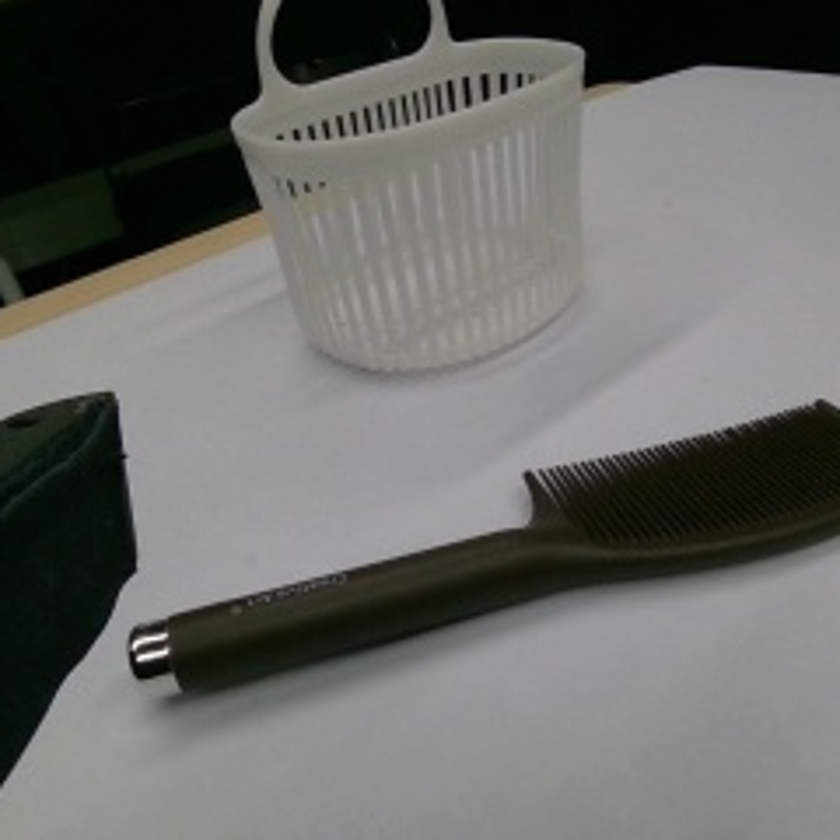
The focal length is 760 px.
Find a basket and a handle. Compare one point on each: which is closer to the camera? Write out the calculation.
Basket: at (411, 155), depth ~ 23.7 cm
Handle: at (271, 631), depth ~ 18.2 cm
Depths: 18.2 < 23.7
Closer to the camera: handle
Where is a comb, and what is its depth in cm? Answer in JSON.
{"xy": [726, 498], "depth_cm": 21.3}
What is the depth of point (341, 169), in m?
0.24
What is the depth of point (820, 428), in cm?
23.5
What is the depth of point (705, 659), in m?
0.18
